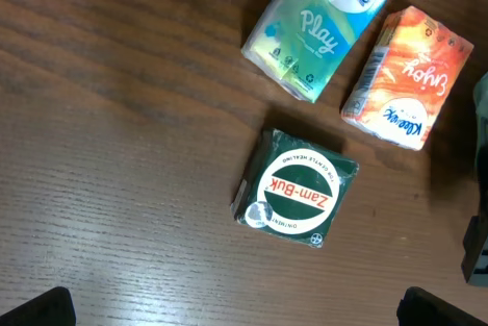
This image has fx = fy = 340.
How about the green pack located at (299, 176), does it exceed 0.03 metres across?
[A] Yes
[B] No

[A]

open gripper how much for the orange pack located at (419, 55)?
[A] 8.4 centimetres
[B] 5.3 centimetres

[B]

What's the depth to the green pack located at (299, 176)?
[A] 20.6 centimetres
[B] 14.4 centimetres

[A]

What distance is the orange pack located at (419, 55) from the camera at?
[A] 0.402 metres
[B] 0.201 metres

[B]

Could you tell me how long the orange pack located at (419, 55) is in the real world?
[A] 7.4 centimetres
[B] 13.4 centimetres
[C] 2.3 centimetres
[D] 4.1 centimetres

[A]

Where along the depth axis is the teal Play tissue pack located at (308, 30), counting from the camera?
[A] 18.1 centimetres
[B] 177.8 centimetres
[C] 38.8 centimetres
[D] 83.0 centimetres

[A]

